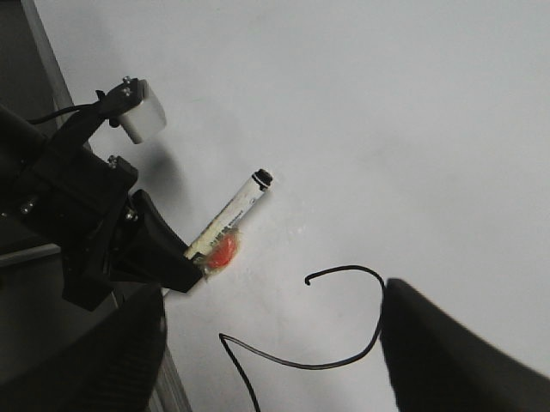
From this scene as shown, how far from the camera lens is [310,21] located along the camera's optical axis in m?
0.37

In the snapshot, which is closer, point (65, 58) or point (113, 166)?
point (113, 166)

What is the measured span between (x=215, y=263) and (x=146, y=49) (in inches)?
10.40

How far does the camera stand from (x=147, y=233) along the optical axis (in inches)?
11.23

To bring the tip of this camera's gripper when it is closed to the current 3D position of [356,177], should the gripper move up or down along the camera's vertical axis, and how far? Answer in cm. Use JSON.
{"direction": "up", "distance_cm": 4.6}

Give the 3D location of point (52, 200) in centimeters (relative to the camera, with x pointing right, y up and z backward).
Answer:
(-13.6, -0.2, -25.6)

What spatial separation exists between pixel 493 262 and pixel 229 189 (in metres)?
0.20

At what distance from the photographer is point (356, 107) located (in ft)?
1.07

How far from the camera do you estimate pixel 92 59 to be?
49.3cm

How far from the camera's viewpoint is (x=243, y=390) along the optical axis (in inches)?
11.70

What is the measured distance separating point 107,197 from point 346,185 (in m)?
0.17

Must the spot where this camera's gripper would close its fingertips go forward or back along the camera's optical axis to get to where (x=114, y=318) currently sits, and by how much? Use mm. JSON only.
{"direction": "back", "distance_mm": 27}

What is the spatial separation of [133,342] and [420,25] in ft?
1.05

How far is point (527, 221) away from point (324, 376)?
0.16 metres

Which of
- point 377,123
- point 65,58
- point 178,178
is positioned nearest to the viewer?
point 377,123

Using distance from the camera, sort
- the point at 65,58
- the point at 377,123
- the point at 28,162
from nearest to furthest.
the point at 28,162, the point at 377,123, the point at 65,58

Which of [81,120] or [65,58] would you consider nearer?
[81,120]

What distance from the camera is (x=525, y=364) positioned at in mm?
235

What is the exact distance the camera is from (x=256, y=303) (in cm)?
31.2

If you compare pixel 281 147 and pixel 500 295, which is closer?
pixel 500 295

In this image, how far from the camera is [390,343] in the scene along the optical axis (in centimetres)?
10.6

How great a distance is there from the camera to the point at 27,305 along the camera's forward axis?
1167 mm

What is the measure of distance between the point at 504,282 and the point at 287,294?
139mm

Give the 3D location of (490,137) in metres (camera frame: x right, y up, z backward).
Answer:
(0.139, 0.039, -0.279)

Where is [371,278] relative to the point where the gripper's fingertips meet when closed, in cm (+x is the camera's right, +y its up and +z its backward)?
(6.2, -2.3, -16.6)

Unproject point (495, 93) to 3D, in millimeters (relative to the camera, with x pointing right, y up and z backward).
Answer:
(146, 70, -286)

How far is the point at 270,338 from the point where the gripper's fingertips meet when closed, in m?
0.20
